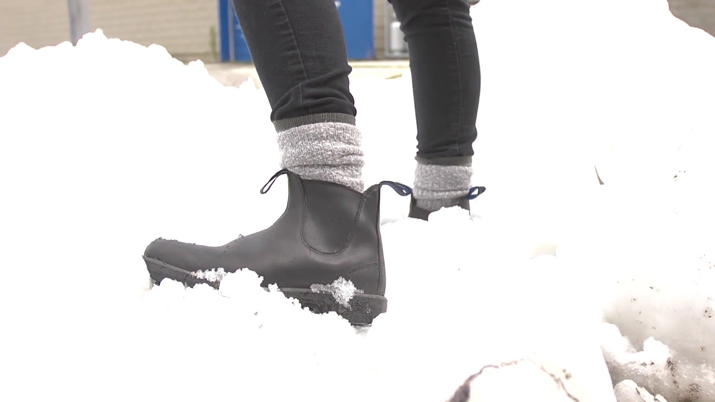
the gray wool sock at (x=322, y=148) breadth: 82 mm
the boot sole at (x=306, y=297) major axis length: 269 mm
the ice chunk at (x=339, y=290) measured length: 57 mm
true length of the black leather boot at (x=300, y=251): 267 mm
